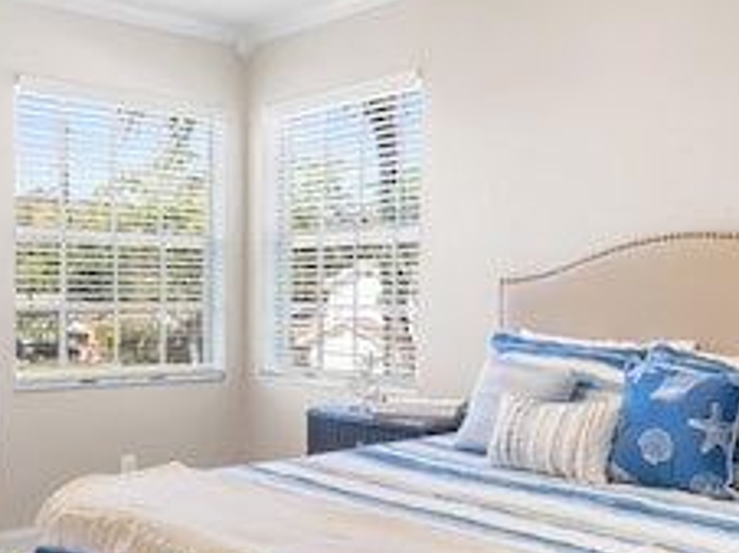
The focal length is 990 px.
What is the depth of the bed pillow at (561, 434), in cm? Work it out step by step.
Edge pixels: (490, 439), (613, 439)
Actual size ≈ 35.1 cm
Size in the image = 613 - 490 = 123 px
Depth = focal length × actual size / size in the image = 990 × 35.1 / 123 = 282.5 cm
